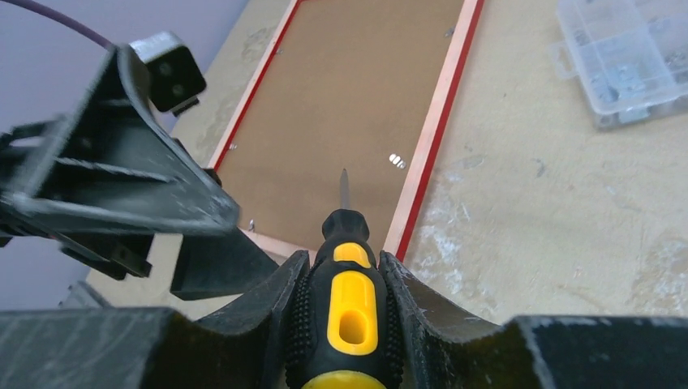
Pixel (500,132) is how far from the camera?
1: 34.4 cm 2: 49.7 cm
1
Could you estimate how far pixel (286,108) is from the camera?
1: 31.5 cm 2: 50.4 cm 3: 129.1 cm 4: 80.7 cm
2
Distance of pixel (262,227) from camera < 70 cm?
1: No 2: Yes
2
Identify the one closer to the camera: pixel (458,107) or pixel (92,186).
1: pixel (458,107) 2: pixel (92,186)
2
Taking pixel (281,280) as the reference, how far behind it is pixel (128,166) in depth?
1: 5.9 cm 2: 8.5 cm 3: 4.1 cm 4: 2.9 cm
1
What is the Euclidean distance between pixel (281,280) and pixel (286,108)?
1: 94.7 cm 2: 43.5 cm
2
